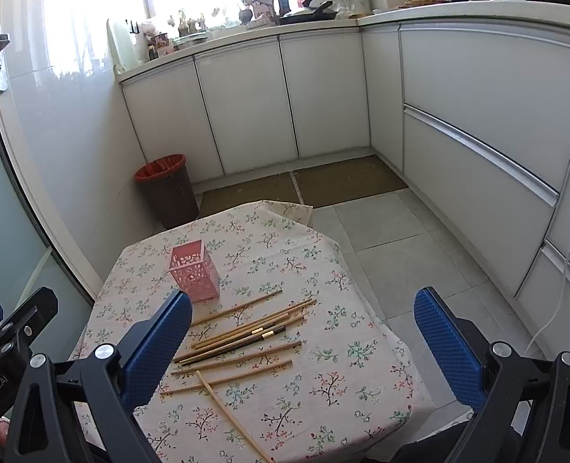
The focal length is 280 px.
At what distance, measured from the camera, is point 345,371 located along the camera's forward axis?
0.376m

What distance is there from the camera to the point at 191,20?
1.358 meters

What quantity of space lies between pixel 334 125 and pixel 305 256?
0.981 metres

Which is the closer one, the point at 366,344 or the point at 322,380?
the point at 322,380

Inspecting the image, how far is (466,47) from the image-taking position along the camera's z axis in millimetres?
470

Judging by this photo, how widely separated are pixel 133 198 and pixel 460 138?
131.2 cm

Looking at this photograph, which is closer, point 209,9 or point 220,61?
point 220,61

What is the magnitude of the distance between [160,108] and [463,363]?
1447 millimetres

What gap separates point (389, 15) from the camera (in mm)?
722

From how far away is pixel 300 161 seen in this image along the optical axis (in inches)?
57.58

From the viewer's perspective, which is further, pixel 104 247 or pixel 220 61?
pixel 220 61

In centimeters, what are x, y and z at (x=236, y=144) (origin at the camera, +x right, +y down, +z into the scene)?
(-25.0, -43.9, 135.0)

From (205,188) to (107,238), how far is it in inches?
27.14

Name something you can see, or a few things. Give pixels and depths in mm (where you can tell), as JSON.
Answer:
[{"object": "pink perforated square holder", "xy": [195, 270], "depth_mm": 500}, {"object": "floral cloth", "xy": [354, 324], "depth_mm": 441}, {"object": "red liner", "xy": [163, 166]}]

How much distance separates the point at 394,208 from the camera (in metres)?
1.094

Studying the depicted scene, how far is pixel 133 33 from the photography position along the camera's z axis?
1.132m

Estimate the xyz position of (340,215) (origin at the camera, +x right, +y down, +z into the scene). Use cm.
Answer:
(22.7, -6.5, 113.1)

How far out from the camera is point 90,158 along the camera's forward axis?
0.837 meters
